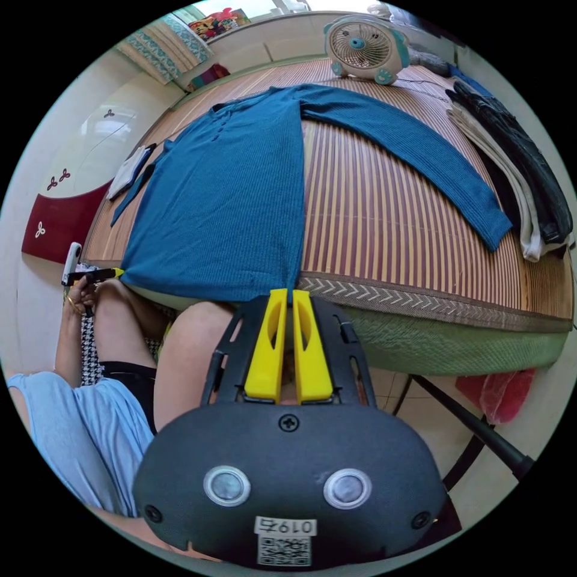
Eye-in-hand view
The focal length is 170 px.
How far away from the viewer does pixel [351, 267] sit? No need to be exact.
22 cm

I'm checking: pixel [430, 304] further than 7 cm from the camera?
Yep

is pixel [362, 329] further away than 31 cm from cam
Nope

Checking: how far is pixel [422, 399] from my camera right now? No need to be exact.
62 cm

